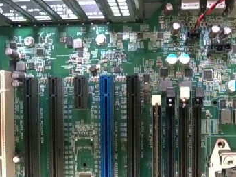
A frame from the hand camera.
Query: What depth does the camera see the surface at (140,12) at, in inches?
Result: Maybe 8.1 in.
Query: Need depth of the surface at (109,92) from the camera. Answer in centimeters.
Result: 20.6 cm from the camera.
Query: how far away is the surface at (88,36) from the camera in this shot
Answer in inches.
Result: I'd estimate 8.8 in.
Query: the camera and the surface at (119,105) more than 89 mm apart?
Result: yep
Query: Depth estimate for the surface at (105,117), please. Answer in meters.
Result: The camera is 0.207 m from the surface at (105,117).
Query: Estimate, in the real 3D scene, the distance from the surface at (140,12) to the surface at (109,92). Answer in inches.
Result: It's about 2.5 in.
